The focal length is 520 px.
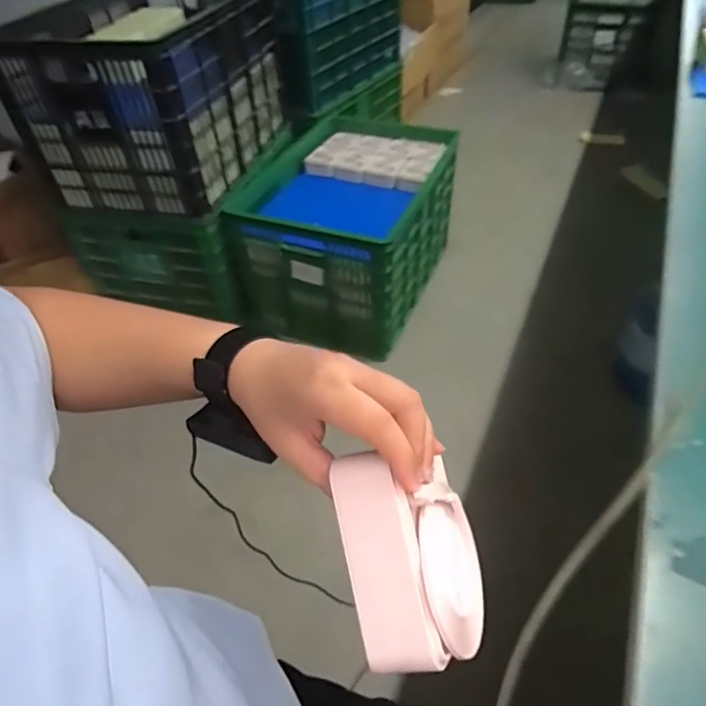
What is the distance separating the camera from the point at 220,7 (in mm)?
1174

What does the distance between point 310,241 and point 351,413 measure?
1036 mm

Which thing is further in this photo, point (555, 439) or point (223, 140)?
point (555, 439)

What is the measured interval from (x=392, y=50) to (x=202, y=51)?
3.126 ft

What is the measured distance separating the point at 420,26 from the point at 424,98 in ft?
1.065

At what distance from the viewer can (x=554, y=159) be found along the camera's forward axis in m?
2.120

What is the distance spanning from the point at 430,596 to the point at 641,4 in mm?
2810

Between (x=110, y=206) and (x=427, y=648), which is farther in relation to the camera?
(x=110, y=206)

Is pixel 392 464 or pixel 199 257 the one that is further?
pixel 199 257

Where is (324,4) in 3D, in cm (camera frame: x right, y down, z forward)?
(-8.0, -99.6, 147.8)

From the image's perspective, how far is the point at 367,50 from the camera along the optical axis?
1.743 metres

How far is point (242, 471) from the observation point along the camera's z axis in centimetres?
102.5

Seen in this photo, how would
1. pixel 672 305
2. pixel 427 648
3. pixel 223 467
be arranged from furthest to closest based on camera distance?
pixel 223 467 > pixel 672 305 > pixel 427 648

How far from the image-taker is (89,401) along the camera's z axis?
1.355 ft

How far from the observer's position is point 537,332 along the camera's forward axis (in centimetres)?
179.5

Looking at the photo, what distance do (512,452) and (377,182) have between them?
1.022 meters

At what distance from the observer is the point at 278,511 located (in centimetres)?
101.7

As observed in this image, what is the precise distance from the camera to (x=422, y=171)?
1.496 meters

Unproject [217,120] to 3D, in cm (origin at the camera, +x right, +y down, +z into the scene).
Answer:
(-33.2, -56.8, 126.2)

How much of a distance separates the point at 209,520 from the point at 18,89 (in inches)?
42.78

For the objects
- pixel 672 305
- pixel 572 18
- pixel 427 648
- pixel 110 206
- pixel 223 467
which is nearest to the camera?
pixel 427 648

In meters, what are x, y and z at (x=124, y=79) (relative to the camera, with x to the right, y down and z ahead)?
(-0.582, -0.698, 1.318)

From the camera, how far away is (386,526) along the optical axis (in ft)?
0.986
